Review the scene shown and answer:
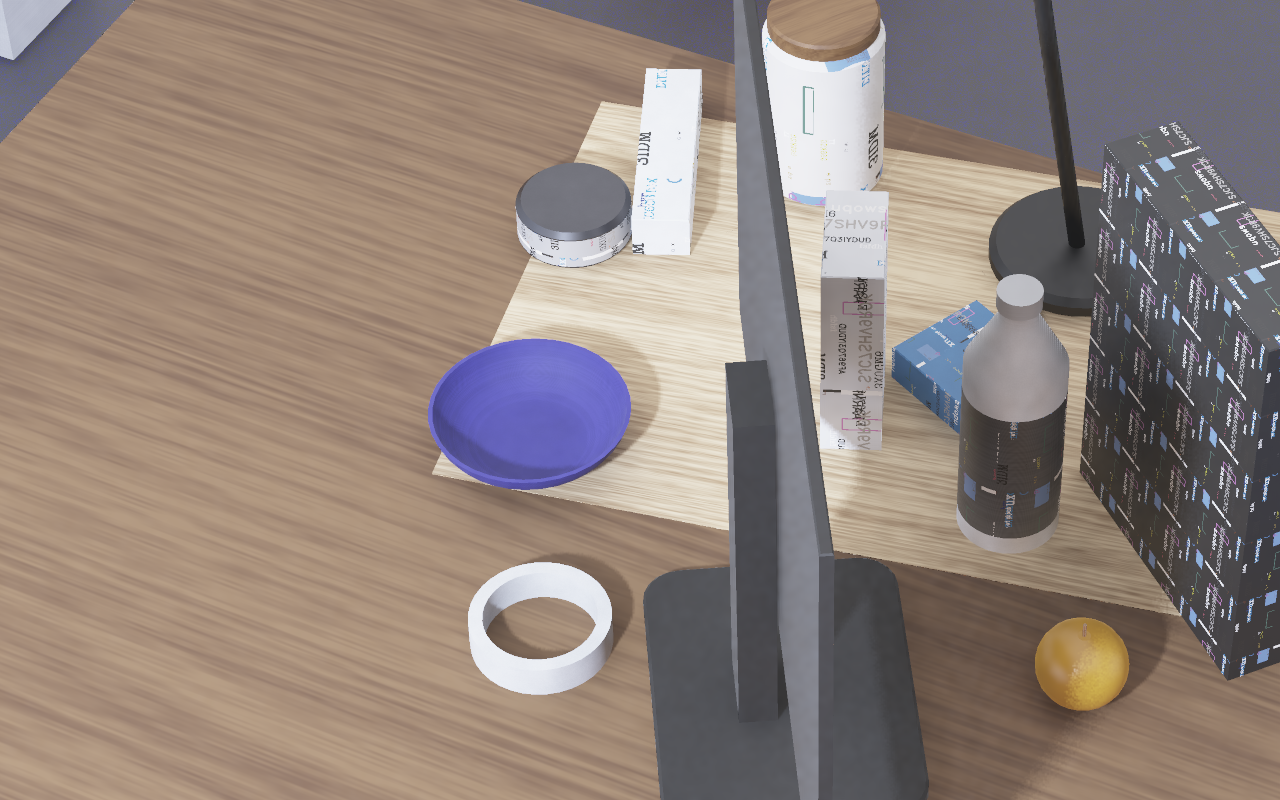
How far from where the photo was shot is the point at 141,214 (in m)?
2.70

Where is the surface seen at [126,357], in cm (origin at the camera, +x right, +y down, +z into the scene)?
(-36.8, -3.0, 258.9)

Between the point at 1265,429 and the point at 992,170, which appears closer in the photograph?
the point at 1265,429

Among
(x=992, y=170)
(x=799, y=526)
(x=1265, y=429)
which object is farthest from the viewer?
(x=992, y=170)

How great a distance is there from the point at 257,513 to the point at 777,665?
15.18 inches

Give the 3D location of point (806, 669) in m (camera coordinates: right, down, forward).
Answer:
(0.093, 0.151, 2.017)

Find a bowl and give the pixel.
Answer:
[529,413]

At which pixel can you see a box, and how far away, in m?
(1189,390), 2.256 m

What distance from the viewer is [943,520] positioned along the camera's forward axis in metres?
2.45

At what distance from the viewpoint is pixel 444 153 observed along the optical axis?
2.73 metres

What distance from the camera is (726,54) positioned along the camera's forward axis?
154.11 inches

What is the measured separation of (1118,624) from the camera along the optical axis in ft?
7.80

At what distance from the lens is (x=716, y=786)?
2280 mm

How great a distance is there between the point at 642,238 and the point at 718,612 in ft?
1.19

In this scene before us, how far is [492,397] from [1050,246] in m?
0.42

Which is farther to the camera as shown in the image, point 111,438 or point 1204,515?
point 111,438

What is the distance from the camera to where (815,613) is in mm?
1910

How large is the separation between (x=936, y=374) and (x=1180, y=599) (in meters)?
0.25

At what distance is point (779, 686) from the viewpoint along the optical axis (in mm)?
2337
